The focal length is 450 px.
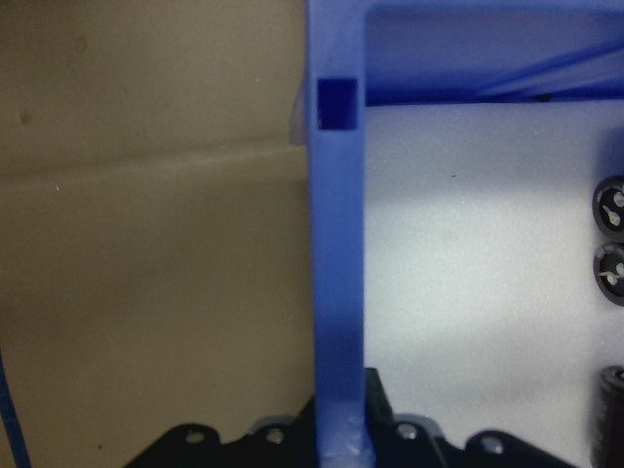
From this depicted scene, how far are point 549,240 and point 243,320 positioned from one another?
0.19 meters

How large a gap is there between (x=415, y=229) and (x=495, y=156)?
0.05 m

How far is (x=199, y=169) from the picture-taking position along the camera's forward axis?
28.4cm

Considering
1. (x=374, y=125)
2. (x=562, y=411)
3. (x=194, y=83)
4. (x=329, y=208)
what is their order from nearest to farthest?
(x=329, y=208), (x=374, y=125), (x=562, y=411), (x=194, y=83)

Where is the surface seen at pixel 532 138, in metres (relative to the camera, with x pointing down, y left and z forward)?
(-0.043, -0.098, 0.203)

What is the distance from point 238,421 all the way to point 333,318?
0.25 metres

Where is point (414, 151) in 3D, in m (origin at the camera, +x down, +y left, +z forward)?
(-0.036, -0.044, 0.200)

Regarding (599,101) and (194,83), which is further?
(194,83)

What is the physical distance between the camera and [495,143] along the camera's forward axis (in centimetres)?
20.2

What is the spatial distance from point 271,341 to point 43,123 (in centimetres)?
19.8

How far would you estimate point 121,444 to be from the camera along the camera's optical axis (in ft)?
1.01

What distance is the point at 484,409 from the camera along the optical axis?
22.2cm

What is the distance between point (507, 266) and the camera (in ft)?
0.69

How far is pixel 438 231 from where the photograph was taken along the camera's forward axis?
0.20 meters

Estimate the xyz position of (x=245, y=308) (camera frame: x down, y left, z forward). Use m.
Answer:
(0.050, 0.047, 0.298)

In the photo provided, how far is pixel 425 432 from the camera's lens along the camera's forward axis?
11.3cm

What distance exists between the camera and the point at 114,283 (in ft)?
0.95

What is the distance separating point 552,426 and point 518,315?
64 millimetres

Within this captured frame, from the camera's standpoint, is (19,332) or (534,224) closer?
(534,224)

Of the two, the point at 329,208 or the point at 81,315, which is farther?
the point at 81,315

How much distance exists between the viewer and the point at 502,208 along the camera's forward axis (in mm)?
205

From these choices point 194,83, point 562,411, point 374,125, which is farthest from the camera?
point 194,83

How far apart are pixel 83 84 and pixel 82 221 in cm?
8.4
